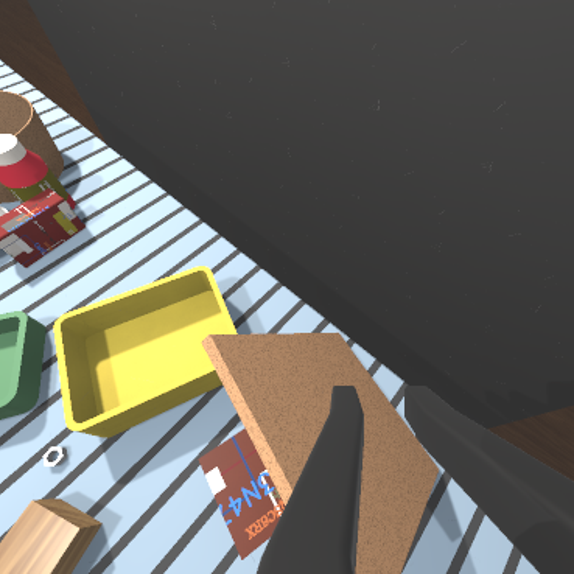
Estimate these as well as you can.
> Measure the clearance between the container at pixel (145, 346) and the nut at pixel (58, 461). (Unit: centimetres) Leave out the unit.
2.3
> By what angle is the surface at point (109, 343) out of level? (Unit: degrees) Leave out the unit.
0
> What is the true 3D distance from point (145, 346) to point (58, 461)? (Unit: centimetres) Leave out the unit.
10.1
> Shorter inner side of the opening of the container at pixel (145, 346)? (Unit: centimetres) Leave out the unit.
9.0
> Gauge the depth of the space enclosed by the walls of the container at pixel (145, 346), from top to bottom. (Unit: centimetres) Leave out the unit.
3.9
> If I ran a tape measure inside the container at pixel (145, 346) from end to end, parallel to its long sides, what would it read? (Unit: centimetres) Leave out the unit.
12.1
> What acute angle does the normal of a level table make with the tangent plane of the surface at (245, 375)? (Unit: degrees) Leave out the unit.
38
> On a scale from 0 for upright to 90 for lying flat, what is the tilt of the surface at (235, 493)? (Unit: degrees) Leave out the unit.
90
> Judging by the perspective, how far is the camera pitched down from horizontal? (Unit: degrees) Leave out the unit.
60
